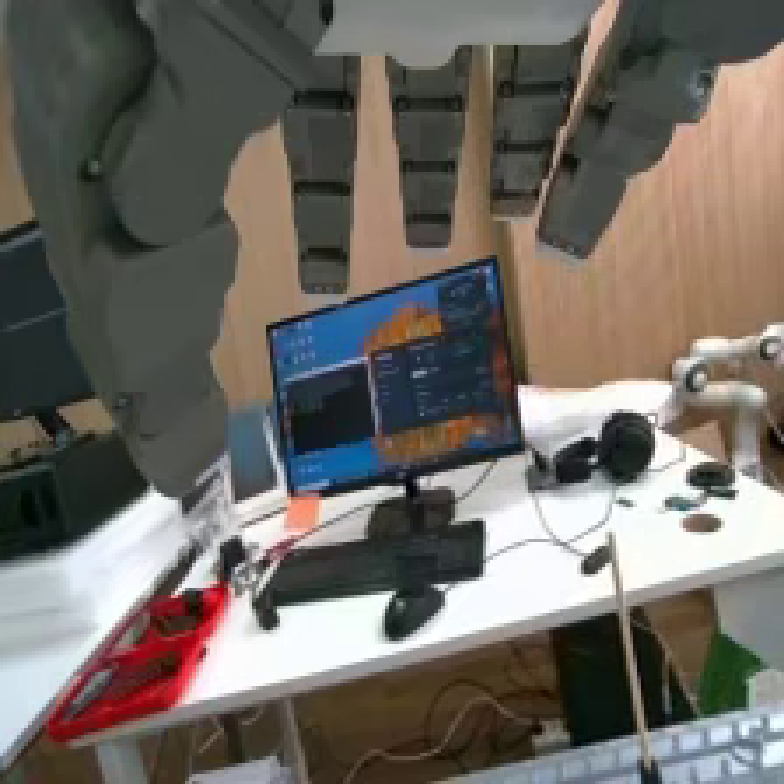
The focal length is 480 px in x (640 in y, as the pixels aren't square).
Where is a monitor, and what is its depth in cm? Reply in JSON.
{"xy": [400, 386], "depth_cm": 106.4}
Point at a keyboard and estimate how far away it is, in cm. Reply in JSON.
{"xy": [453, 554], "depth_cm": 87.7}
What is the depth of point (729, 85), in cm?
237.9
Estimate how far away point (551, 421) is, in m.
1.07
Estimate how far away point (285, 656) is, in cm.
76.6
